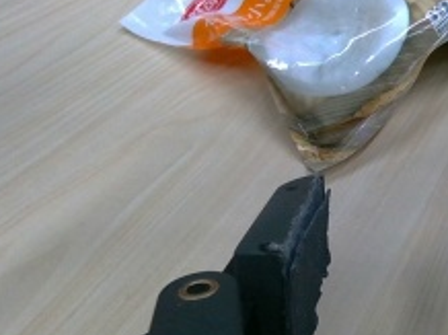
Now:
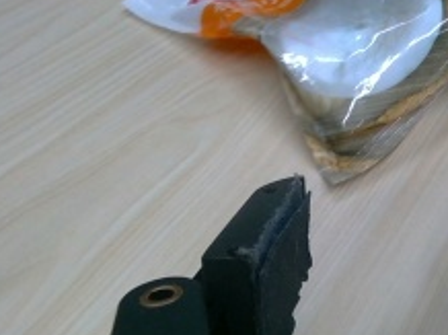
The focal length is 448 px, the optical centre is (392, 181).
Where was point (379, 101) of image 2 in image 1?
[355, 98]
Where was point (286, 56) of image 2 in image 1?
[271, 62]
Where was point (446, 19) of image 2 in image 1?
[413, 24]
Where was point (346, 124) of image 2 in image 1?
[326, 119]
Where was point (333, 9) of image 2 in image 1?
[312, 19]
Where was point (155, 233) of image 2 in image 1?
[156, 221]
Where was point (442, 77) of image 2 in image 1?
[411, 75]
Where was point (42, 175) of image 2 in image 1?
[52, 175]
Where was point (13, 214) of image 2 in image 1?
[27, 209]
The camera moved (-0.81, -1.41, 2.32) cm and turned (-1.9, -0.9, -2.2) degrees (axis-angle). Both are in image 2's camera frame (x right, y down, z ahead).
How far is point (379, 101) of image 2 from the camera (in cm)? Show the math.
Same point in image 1: (355, 98)
Lens distortion: small
Corrected for the turn = (355, 98) rotated by (1.9, 0.9, 2.2) degrees = (365, 81)
Parallax in y = 81 - 101 = -20 px
Pixels from centre = 81 - 181 = -100 px
Depth = (focal length · move down - pixels from centre · move ahead) / parallax = (448 · (-1.41) - (-100) · 2.32) / (-20) = (-631.68 - (-232)) / (-20) = -399.68 / (-20) = 20.0 cm
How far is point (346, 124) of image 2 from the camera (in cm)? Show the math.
Same point in image 1: (326, 119)
Lens distortion: small
Corrected for the turn = (326, 119) rotated by (1.9, 0.9, 2.2) degrees = (336, 102)
Parallax in y = 102 - 124 = -22 px
Pixels from centre = 102 - 181 = -79 px
Depth = (focal length · move down - pixels from centre · move ahead) / parallax = (448 · (-1.41) - (-79) · 2.32) / (-22) = (-631.68 - (-183.28)) / (-22) = -448.4 / (-22) = 20.4 cm
